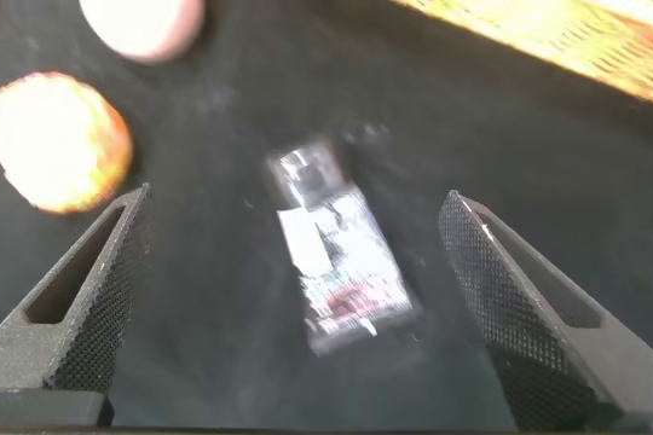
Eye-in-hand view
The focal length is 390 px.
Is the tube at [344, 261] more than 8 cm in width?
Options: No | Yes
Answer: No
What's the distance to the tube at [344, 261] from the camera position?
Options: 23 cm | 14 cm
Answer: 23 cm
